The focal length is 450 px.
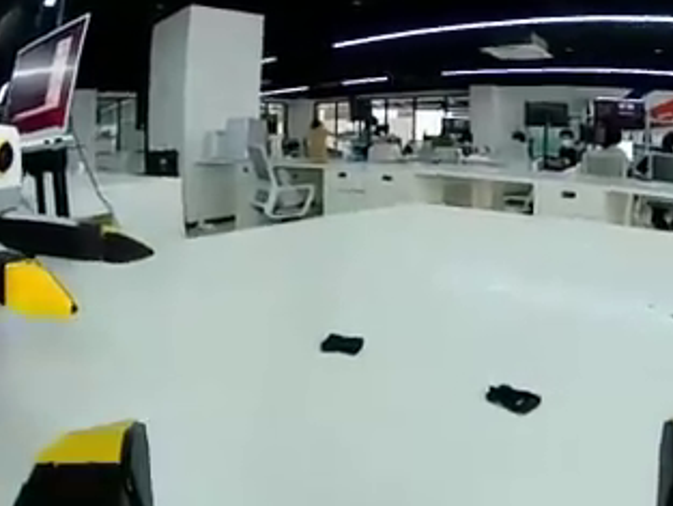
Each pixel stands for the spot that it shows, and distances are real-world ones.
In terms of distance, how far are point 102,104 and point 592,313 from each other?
5787mm

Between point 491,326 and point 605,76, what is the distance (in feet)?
16.727

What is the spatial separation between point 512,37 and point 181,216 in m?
4.031

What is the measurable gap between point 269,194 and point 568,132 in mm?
3163

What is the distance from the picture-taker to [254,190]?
379.1 cm

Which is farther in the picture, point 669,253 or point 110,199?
point 110,199

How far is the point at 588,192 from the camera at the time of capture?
2.065 meters

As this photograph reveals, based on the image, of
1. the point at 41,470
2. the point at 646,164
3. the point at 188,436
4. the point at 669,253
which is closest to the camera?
the point at 41,470

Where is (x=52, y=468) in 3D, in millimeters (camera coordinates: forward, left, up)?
(81, 66, -48)

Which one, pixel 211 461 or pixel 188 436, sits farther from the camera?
pixel 188 436

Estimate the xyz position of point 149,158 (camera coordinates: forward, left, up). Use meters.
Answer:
(4.786, 2.134, 1.032)

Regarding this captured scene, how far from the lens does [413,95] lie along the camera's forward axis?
16.012ft

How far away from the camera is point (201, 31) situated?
4.397 meters

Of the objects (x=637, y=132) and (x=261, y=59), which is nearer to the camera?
(x=637, y=132)

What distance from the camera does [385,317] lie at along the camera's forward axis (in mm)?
405

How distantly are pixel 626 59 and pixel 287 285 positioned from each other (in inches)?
207.66

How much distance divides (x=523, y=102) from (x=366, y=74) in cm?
182.4

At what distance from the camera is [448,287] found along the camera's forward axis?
48.5cm

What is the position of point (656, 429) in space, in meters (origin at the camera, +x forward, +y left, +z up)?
(0.200, -0.179, -0.105)

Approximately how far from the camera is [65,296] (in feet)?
0.708

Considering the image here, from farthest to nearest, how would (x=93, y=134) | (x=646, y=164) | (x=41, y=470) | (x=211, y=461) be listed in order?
(x=93, y=134) → (x=646, y=164) → (x=211, y=461) → (x=41, y=470)

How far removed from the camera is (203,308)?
1.418 feet

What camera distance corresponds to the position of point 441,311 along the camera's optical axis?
0.419 m
